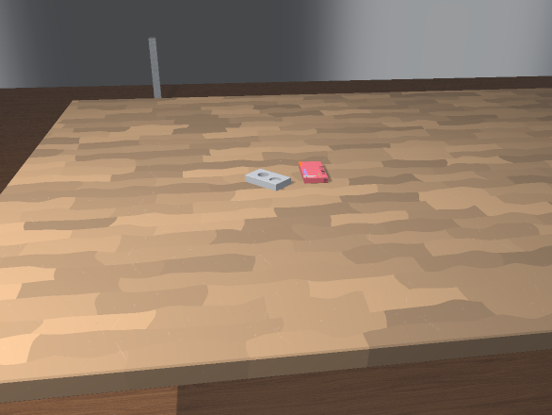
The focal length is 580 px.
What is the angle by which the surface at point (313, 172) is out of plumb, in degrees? 90
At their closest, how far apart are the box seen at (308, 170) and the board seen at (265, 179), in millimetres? 25
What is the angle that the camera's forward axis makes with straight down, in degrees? 66
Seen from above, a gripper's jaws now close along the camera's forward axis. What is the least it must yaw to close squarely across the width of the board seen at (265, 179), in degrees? 39
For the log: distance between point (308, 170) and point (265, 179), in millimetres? 99
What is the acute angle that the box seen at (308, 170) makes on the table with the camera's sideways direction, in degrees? 85
